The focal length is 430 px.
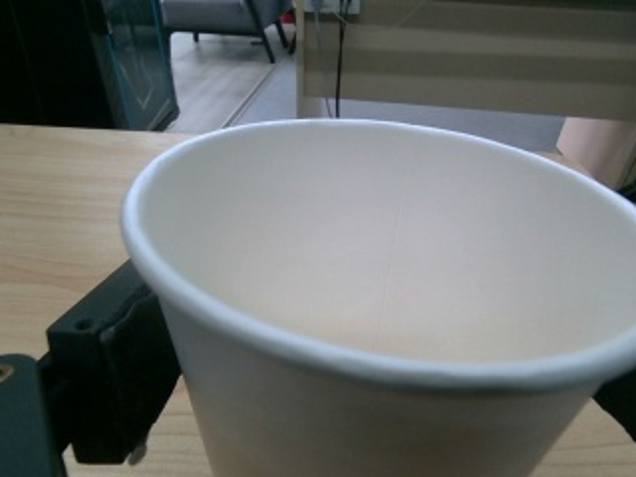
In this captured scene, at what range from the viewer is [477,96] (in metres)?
1.43

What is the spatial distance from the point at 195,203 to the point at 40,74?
148.4 cm

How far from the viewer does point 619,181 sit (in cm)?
151.9

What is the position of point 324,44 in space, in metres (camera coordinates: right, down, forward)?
(0.024, -0.618, 1.374)

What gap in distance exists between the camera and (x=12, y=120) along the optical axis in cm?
128.8

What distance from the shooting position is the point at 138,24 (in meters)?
1.60

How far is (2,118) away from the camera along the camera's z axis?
4.209 feet

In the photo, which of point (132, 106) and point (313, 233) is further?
point (132, 106)

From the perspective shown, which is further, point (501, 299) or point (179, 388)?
point (179, 388)

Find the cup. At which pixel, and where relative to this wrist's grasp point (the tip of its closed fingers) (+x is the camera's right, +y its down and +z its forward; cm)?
[394,299], offset (0.7, 1.0, 0.4)

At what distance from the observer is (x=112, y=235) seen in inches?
10.07

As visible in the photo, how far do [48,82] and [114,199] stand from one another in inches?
49.80

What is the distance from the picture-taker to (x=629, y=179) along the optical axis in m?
1.50

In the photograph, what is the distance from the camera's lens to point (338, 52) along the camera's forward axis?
1381mm

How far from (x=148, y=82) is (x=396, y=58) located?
0.99 m

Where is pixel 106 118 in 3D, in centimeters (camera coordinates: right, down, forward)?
(-67.9, -38.7, 141.5)

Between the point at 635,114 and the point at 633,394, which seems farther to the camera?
the point at 635,114

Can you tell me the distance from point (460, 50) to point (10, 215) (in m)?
1.38
